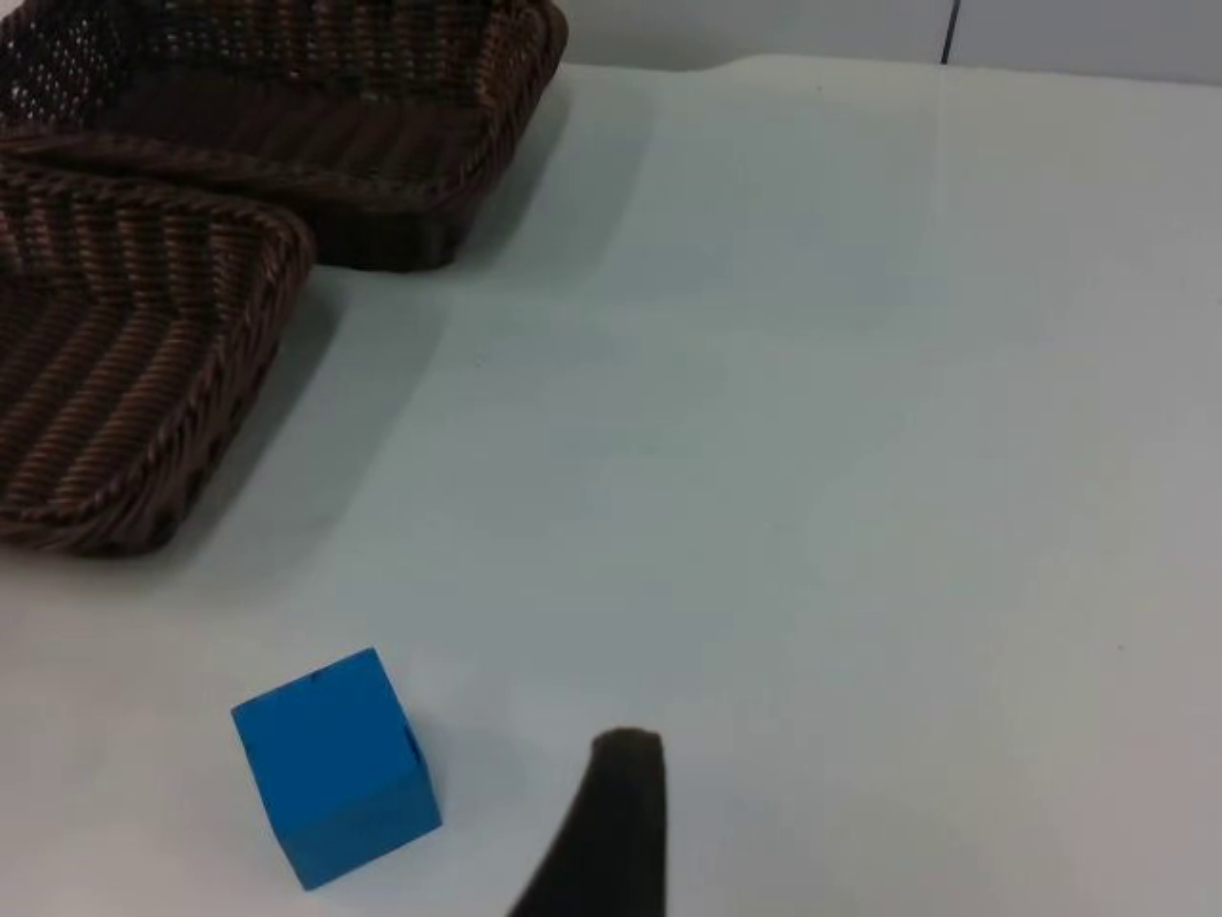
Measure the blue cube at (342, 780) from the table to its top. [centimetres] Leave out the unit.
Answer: 4.7
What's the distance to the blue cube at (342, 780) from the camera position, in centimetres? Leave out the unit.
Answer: 36.7
